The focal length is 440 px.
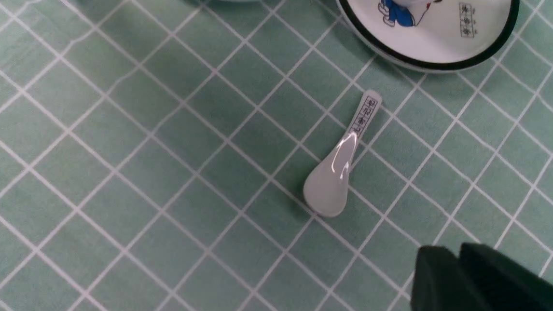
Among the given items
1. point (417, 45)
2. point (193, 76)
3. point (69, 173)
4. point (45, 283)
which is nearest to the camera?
point (45, 283)

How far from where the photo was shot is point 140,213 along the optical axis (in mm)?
345

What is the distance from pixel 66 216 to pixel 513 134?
399 mm

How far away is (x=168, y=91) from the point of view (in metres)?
0.372

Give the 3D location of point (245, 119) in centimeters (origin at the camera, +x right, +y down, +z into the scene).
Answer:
(-2.7, -3.1, 37.6)

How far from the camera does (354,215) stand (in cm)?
37.1

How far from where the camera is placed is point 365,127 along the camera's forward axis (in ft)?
1.252

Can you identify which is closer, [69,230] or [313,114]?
[69,230]

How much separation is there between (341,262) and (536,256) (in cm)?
18.4

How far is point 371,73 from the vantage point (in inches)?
15.96

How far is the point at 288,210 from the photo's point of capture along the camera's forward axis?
363mm

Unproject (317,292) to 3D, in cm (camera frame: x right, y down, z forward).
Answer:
(3.3, 11.1, 35.0)

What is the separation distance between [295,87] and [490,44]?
0.192 m

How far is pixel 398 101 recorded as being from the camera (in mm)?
403

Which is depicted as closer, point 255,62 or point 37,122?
point 37,122

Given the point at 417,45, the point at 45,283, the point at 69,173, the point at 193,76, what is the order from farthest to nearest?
the point at 417,45
the point at 193,76
the point at 69,173
the point at 45,283

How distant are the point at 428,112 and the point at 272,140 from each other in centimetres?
15.1

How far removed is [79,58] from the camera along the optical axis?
36.8 centimetres

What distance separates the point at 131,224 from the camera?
34.2 centimetres

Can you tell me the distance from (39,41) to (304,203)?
0.253 meters

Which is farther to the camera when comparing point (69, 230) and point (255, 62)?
point (255, 62)

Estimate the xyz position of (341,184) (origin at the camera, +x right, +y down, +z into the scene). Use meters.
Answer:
(0.054, 0.024, 0.362)

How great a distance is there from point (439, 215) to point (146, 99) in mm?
271
